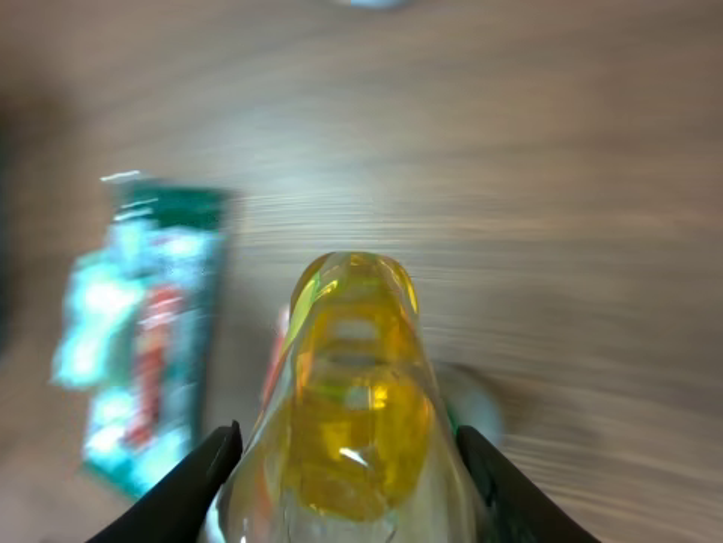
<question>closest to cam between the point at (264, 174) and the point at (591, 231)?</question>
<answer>the point at (591, 231)</answer>
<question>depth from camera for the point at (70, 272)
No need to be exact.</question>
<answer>54 cm</answer>
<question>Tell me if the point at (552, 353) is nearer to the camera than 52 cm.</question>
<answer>yes</answer>
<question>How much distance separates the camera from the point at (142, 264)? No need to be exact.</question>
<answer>45 cm</answer>
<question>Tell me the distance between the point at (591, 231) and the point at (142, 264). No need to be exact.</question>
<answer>38 cm</answer>
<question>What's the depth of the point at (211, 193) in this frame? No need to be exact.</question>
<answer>42 cm</answer>
